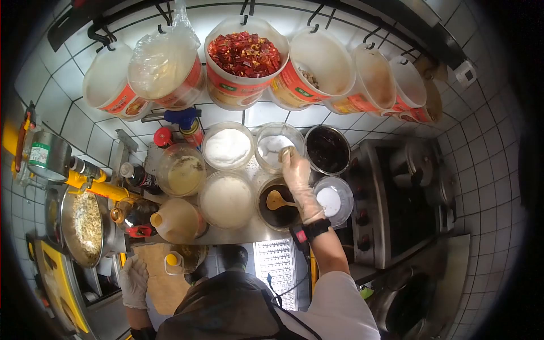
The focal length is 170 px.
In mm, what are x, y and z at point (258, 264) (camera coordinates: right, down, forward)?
(-68, 773, 1230)

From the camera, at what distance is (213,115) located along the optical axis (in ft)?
2.043

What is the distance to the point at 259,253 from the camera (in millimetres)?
1250

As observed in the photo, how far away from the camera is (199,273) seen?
114.6cm

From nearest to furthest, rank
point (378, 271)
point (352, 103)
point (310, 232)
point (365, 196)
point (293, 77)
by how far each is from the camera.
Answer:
point (293, 77) → point (352, 103) → point (310, 232) → point (378, 271) → point (365, 196)

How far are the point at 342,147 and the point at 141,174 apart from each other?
2.358ft

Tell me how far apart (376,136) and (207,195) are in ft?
2.735

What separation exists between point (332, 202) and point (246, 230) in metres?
0.582

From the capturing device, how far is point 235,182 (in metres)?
0.562

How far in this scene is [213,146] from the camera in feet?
1.914

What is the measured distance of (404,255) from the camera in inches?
23.39

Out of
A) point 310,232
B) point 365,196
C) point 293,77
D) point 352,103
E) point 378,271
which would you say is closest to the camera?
point 293,77

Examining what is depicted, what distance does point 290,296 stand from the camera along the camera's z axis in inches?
45.70

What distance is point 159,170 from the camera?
506 millimetres

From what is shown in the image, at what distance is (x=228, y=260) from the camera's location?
1.181 meters

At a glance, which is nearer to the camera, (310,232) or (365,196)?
(310,232)

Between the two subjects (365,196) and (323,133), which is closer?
(323,133)

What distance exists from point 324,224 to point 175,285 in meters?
1.315

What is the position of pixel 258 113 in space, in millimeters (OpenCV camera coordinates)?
(-35, -205, 654)

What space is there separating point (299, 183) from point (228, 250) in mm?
1055

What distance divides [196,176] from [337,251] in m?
0.507

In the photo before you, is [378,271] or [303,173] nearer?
[303,173]

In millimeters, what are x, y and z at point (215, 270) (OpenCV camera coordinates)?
(-409, 816, 1148)
